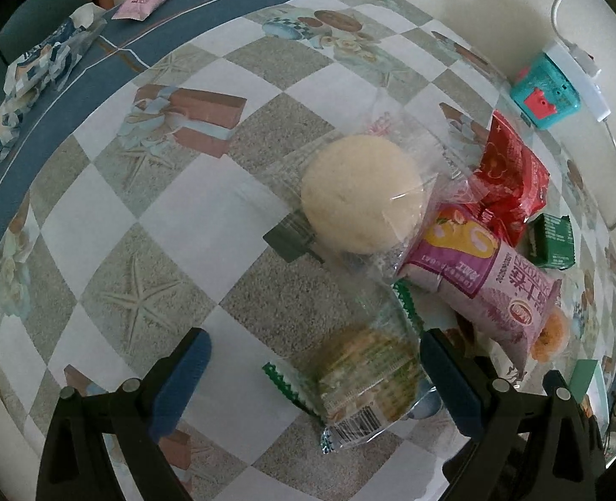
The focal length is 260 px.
Measured from the camera, the spot at [266, 102] sits behind the spot at [253, 329] by 1 in.
Measured from the camera, the spot at [338, 129] sits behind the spot at [283, 384] by 2 in.
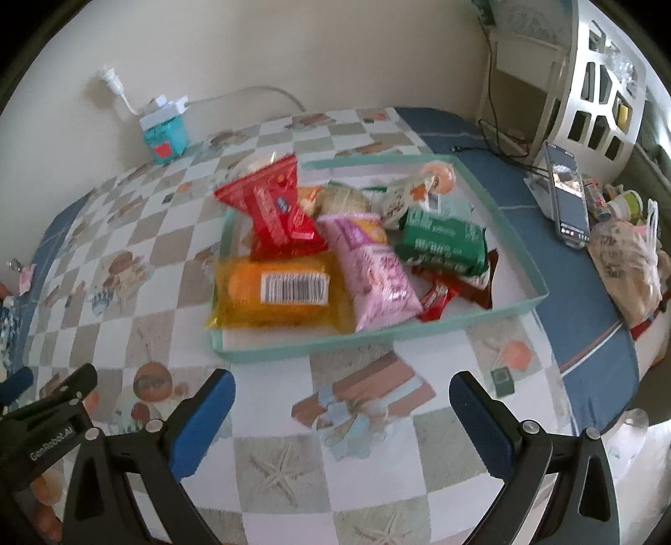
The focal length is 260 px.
Measured from the camera, the spot at [318, 180] sits behind the spot at [438, 478] by 7 in.
Measured from the camera, the spot at [363, 138] sits behind the spot at [471, 190] by 4 in.
